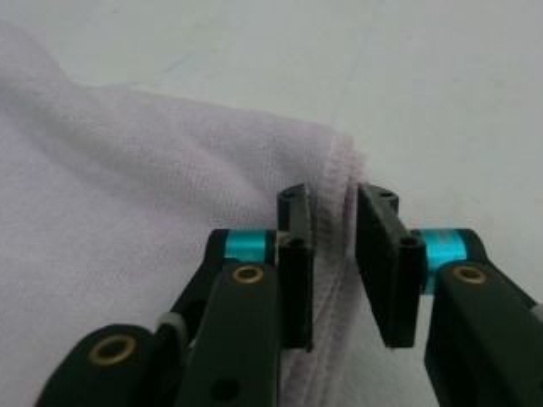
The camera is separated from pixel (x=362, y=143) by 14.1 cm.
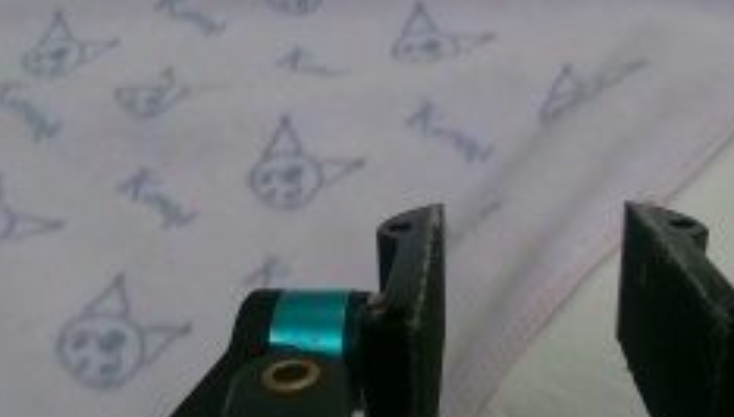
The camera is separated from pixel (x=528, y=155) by 17.5 cm.
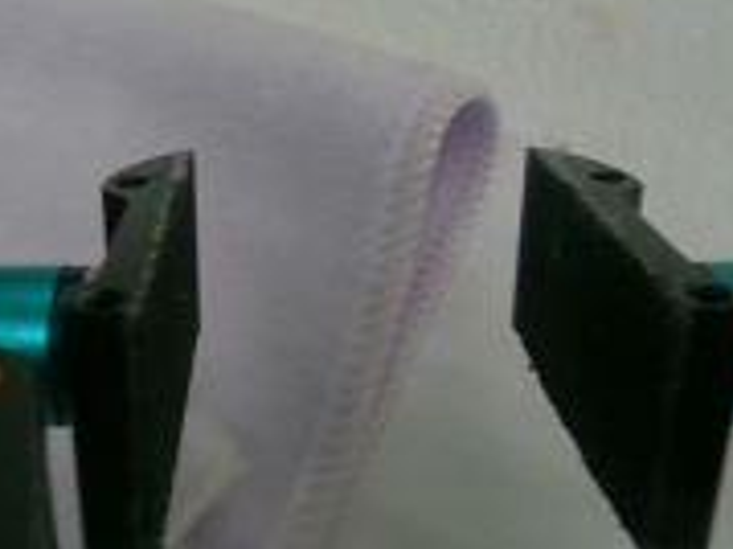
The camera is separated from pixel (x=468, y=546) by 12.7 cm.
